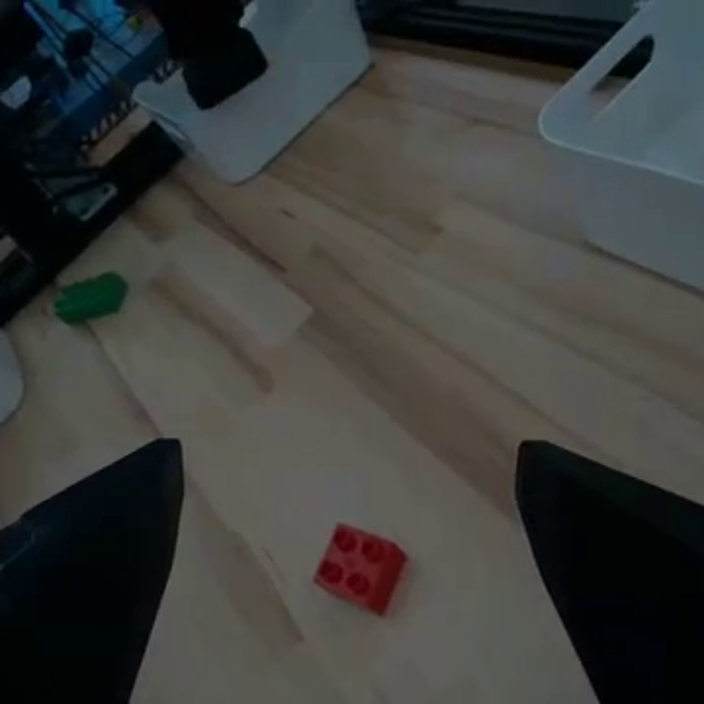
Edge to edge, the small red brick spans 0.03 m.
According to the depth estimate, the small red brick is 0.30 m from the camera.
